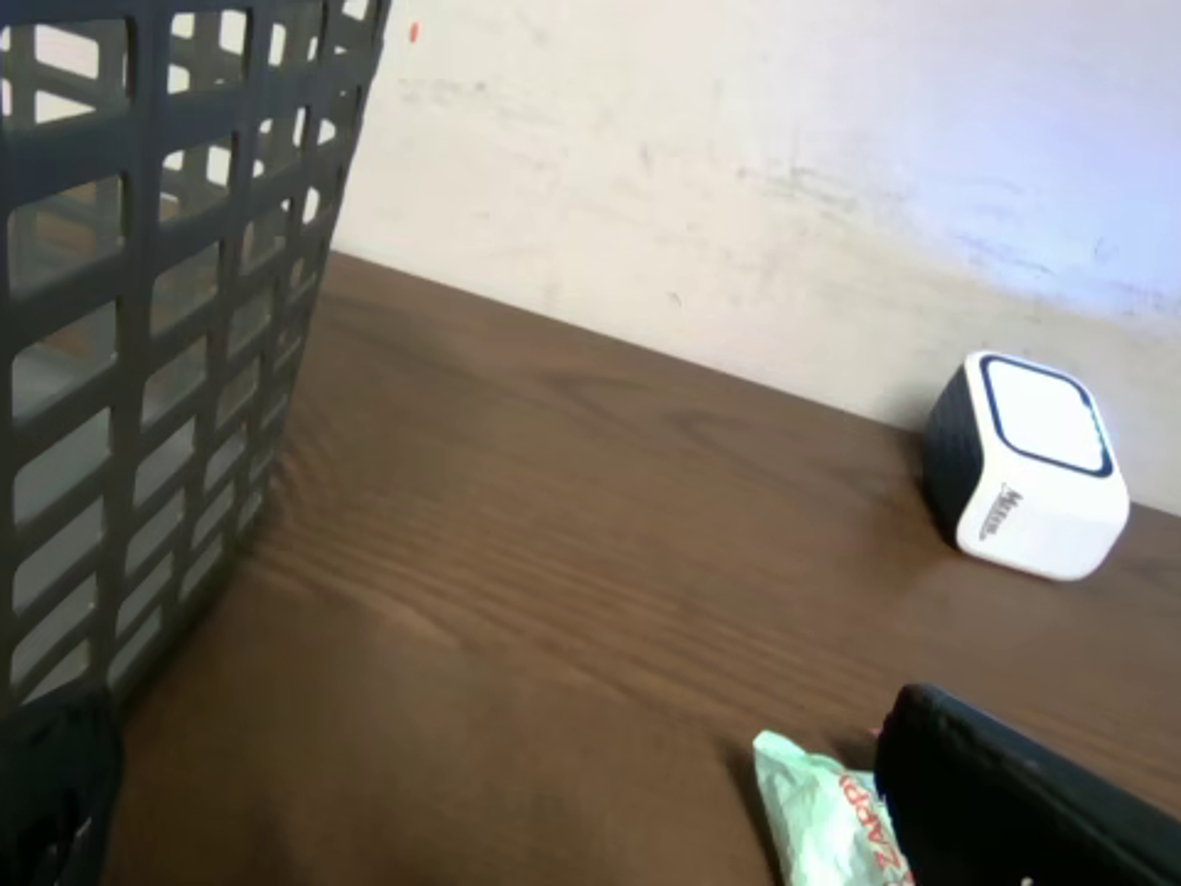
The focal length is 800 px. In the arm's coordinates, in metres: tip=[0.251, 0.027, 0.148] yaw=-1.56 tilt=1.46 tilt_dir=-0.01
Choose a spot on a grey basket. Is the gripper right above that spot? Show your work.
Grey basket: at (23, 183)
Spot straight below the gripper: below the picture
Offset right in the picture ≈ -0.075 m
Offset up in the picture ≈ 0.049 m
Picture right, in the arm's axes = (cos(yaw), sin(yaw)) = (cos(-1.56), sin(-1.56)) = (0.011, -1.000)
Picture up, in the arm's axes = (-sin(yaw), cos(yaw)) = (1.000, 0.011)
Move = offset right · picture right + offset up · picture up = -0.075 · (0.011, -1.000) + 0.049 · (1.000, 0.011) = (0.048, 0.076) m
Goal = tip + move = (0.251, 0.027) + (0.048, 0.076) = (0.299, 0.103) m
Distance to move = √(0.048² + 0.076²) = 0.090 m
Lined up (within 0.02 m)? 0.090 ≥ 0.02, so no
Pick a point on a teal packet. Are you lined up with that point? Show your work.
Teal packet: at (830, 825)
Spot straight below the gripper: below the picture
Offset right in the picture ≈ 0.149 m
Offset up in the picture ≈ 0.091 m
Picture right, in the arm's axes = (cos(yaw), sin(yaw)) = (cos(-1.56), sin(-1.56)) = (0.011, -1.000)
Picture up, in the arm's axes = (-sin(yaw), cos(yaw)) = (1.000, 0.011)
Move = offset right · picture right + offset up · picture up = 0.149 · (0.011, -1.000) + 0.091 · (1.000, 0.011) = (0.093, -0.148) m
Goal = tip + move = (0.251, 0.027) + (0.093, -0.148) = (0.344, -0.121) m
Distance to move = √(0.093² + (-0.148)²) = 0.175 m
Lined up (within 0.02 m)? 0.175 ≥ 0.02, so no
